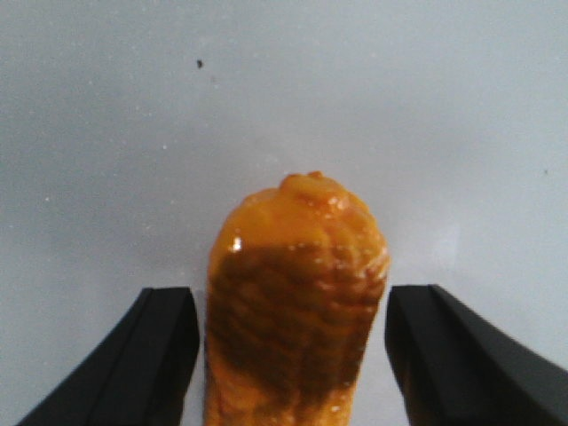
How far back from the lens is the surface at <35, 141>?
1: 12.5 cm 2: 25.1 cm 3: 6.3 cm

1

What's the depth to the surface at <359, 101>?
1: 18.5 cm 2: 12.5 cm

2

depth from camera for the surface at <318, 331>
1: 6.5 cm 2: 9.9 cm 3: 4.2 cm 4: 2.7 cm

2

Report the depth value at the surface at <382, 334>.
1: 7.0 cm 2: 14.6 cm

2

At what distance from the camera does the surface at <301, 82> appear?
1: 18.2 cm 2: 26.9 cm 3: 12.3 cm 4: 8.3 cm

3

